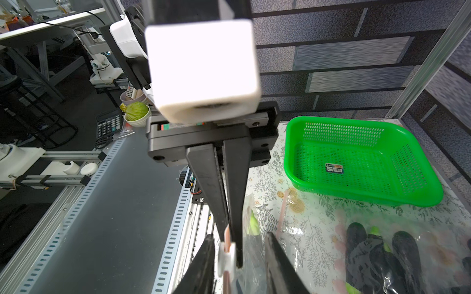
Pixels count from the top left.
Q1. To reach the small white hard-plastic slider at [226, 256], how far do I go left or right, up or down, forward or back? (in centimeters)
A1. left: 0.7 centimeters, down: 0.5 centimeters, back: 0.5 centimeters

